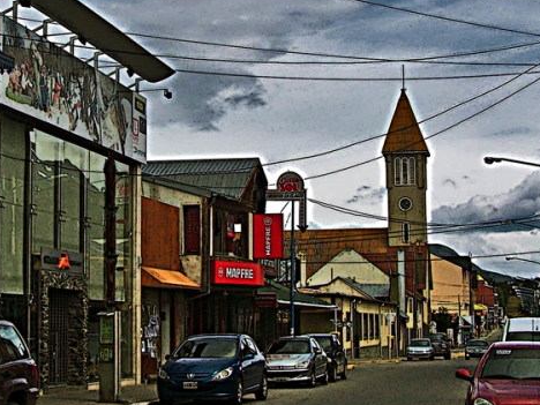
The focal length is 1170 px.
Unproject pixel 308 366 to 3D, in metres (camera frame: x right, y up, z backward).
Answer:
(1.11, -4.78, -34.92)

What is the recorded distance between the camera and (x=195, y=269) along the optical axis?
4046 cm

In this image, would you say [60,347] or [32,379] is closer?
[32,379]

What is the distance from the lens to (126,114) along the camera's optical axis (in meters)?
33.2

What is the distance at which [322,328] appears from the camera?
7080cm

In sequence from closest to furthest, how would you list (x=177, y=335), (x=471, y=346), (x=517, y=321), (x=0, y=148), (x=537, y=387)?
1. (x=537, y=387)
2. (x=0, y=148)
3. (x=517, y=321)
4. (x=177, y=335)
5. (x=471, y=346)

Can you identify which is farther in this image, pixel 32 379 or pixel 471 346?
pixel 471 346

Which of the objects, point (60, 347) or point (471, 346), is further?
point (471, 346)

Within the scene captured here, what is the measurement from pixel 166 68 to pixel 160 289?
8.35 meters

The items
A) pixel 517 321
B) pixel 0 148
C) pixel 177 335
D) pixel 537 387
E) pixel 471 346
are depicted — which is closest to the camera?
pixel 537 387

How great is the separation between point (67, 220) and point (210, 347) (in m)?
5.20

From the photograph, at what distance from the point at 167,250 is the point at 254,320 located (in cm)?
1263

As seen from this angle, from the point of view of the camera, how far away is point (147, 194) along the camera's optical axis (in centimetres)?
3793

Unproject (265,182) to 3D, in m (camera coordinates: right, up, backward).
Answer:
(-0.19, 0.87, -52.03)

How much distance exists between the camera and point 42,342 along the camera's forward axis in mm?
26912

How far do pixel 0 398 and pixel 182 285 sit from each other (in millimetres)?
23570

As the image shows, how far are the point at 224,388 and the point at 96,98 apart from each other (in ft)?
30.2

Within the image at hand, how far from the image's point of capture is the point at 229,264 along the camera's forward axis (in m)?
41.2

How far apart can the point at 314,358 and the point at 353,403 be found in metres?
8.71

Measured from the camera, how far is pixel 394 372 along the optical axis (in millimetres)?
49146

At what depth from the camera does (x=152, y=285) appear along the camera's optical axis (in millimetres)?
35385

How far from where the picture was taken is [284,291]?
56.3 m

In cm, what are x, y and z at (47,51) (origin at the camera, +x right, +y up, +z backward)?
(-519, 354, -2707)
